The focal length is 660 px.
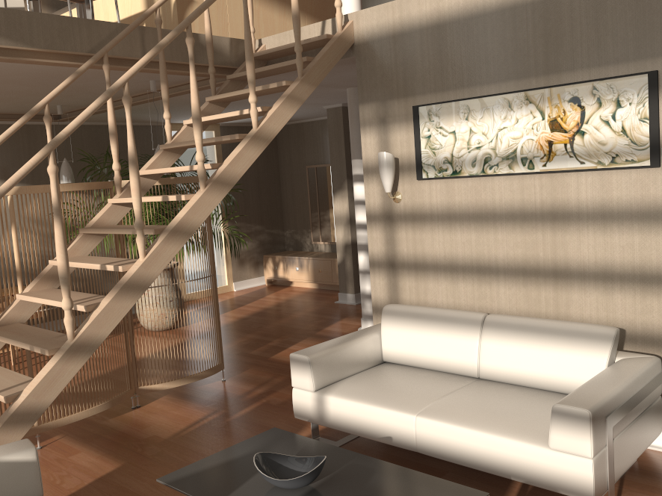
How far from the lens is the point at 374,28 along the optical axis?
14.7ft

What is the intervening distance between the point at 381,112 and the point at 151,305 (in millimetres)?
3799

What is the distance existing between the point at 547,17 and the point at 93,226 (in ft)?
9.91

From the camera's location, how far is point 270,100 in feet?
22.9

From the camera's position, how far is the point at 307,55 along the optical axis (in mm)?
4955

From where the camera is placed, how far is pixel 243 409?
15.2 ft

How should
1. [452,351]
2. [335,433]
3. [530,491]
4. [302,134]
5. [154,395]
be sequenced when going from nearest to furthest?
[530,491] < [452,351] < [335,433] < [154,395] < [302,134]

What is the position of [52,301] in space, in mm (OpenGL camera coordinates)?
(-1488, -285, -3592)

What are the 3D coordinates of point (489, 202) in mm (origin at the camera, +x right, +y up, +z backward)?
(977, 284, -4066)

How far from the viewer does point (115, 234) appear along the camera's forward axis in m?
4.70

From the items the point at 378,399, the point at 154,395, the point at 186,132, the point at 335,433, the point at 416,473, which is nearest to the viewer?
the point at 416,473

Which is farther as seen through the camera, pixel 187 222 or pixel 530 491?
pixel 187 222

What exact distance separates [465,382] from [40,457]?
8.49 feet

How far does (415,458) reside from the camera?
144 inches

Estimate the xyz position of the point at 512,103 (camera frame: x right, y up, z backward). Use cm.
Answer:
(107, 85, -385)

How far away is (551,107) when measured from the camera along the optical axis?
3.70 metres

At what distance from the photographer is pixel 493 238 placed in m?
4.08

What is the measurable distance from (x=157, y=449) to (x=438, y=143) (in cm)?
258

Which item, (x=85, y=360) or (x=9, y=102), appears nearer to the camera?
(x=85, y=360)

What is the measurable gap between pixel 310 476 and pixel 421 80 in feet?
8.71

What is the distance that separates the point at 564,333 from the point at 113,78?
4.01 metres

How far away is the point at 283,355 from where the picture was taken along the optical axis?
595 cm
